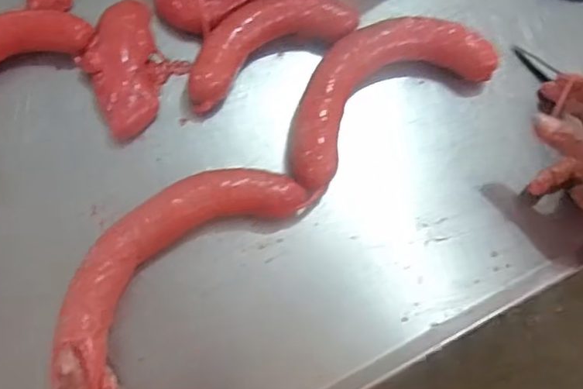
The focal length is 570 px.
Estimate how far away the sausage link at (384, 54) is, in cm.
52.2
